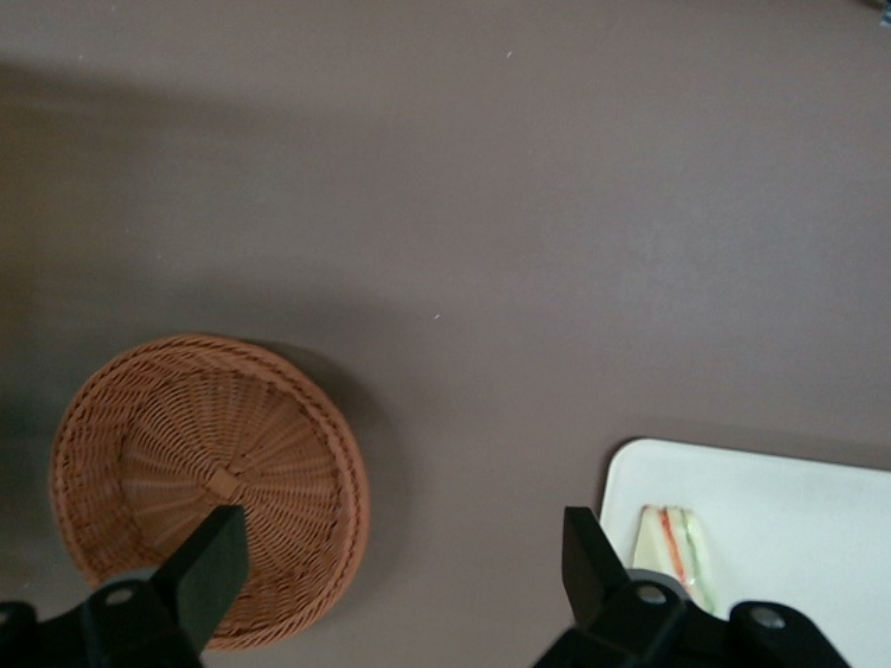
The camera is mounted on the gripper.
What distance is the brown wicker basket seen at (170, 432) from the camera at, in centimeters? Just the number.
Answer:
51
